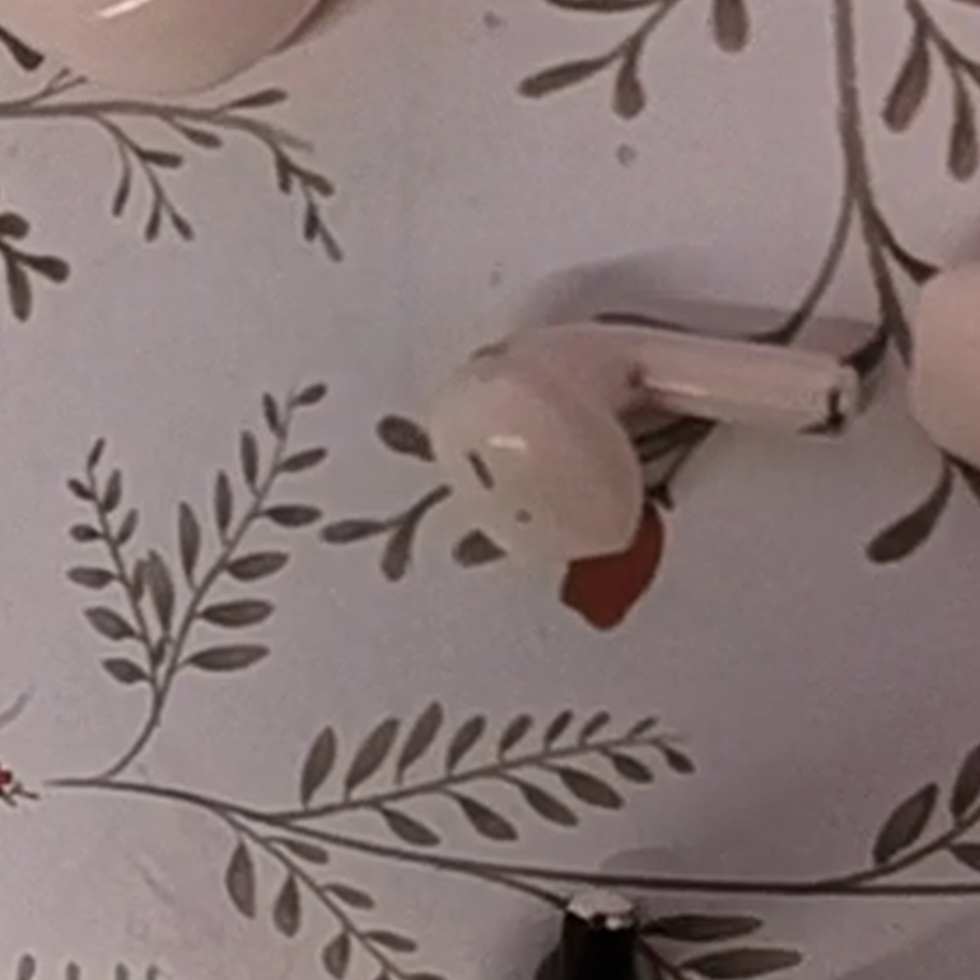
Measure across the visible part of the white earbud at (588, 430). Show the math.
True span: about 2.4 cm
Edge pixels: (463, 500), (749, 343)
Apparent span = sqrt((749 - 463)^2 + (500 - 343)^2) = 326 px
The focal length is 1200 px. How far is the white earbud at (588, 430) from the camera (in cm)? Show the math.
Distance from the camera = focal length * true span / apparent span = 1200 * 2.4 / 326 = 8.8 cm
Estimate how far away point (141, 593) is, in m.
0.108
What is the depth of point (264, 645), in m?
0.105
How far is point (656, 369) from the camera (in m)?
0.090
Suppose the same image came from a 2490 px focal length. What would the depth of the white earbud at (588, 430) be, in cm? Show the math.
Distance from the camera = focal length * true span / apparent span = 2490 * 2.4 / 326 = 18.3 cm
